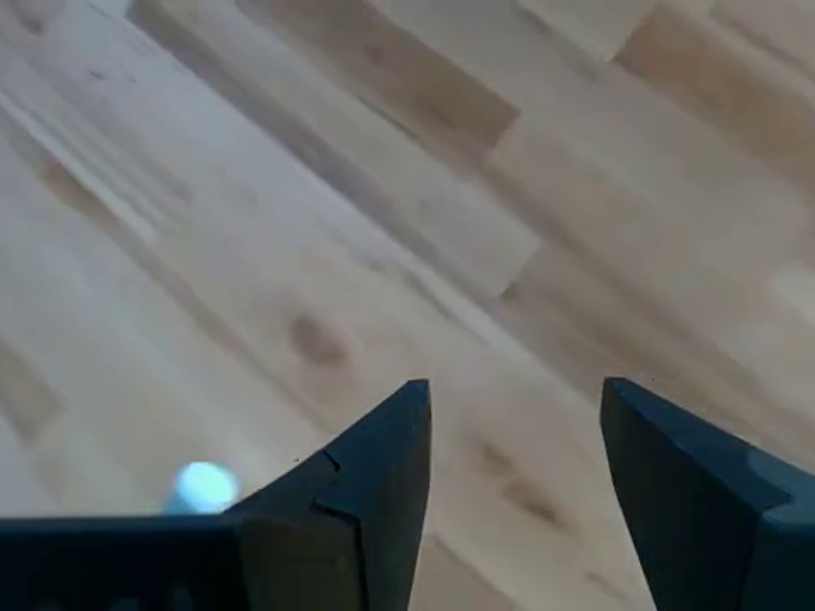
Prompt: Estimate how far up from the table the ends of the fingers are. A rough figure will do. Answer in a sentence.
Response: I'd estimate 145 mm.

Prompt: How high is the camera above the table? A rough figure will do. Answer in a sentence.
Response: It's 256 mm up.

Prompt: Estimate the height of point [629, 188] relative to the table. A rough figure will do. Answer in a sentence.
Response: Its height is 0 mm.

